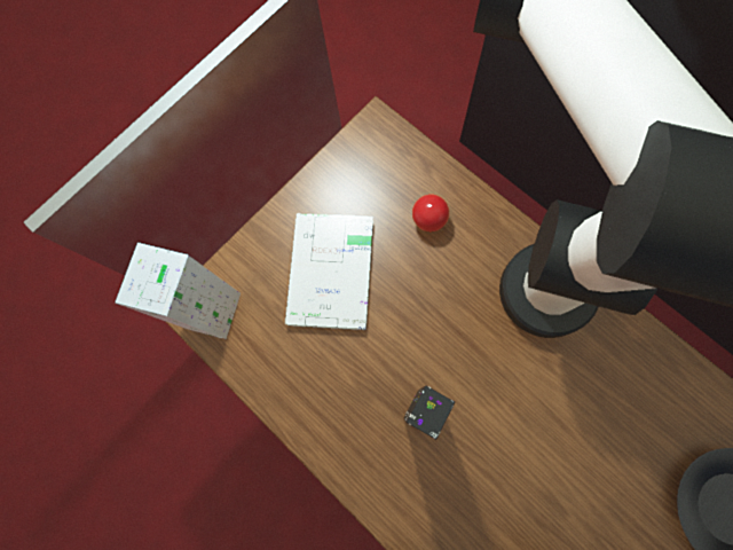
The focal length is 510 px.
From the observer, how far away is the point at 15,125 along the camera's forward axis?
1643 mm

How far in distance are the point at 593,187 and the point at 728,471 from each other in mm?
724

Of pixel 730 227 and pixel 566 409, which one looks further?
pixel 566 409

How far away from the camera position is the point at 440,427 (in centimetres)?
55.2

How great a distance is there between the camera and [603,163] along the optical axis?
15.55 inches

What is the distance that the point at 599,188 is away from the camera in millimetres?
1220

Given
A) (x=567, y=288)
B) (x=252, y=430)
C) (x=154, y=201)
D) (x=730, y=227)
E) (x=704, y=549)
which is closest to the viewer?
(x=730, y=227)

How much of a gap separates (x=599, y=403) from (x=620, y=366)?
63mm

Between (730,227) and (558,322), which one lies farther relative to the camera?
(558,322)

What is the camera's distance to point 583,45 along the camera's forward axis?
40.4cm

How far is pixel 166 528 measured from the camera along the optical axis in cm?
132.3

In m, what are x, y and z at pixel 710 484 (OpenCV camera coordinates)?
(0.465, 0.282, 0.690)

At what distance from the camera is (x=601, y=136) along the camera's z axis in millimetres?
384

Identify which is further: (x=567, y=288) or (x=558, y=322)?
(x=558, y=322)

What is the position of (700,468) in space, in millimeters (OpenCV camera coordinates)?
(448, 259, 686)

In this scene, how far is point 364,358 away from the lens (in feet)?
2.494

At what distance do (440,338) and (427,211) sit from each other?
190mm

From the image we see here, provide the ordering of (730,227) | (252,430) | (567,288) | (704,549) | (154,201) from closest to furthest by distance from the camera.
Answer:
(730,227) < (567,288) < (704,549) < (154,201) < (252,430)

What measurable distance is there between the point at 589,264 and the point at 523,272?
0.257 metres

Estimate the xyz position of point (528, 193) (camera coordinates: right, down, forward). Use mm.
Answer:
(469, -237, 1479)

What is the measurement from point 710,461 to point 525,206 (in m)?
0.914

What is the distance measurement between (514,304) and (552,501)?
273 millimetres

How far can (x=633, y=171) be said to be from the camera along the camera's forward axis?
353 millimetres
